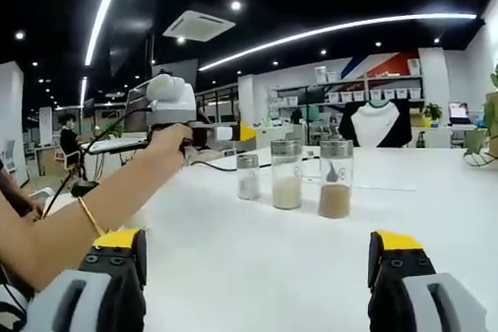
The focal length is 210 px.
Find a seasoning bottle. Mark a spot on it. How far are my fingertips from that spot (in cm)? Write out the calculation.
Where the fingertips would meet: pixel (274, 226), depth ≈ 12.8 cm
Seasoning bottle: pixel (284, 151), depth ≈ 34.5 cm
Ahead = object depth - fingertip depth = 34.5 - 12.8 = 21.7 cm
Right of the fingertips ≈ 3.5 cm
Down from the fingertips ≈ -3.8 cm
Total distance = √(ahead² + right² + down²) = √(21.7² + 3.5² + (-3.8)²) = 22.3 cm
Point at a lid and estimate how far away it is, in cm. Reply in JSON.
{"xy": [337, 148], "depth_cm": 29.2}
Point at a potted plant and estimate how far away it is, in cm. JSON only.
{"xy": [433, 111], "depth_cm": 213.8}
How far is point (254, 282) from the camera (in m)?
0.177
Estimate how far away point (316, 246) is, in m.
0.231
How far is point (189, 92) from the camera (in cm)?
30.7
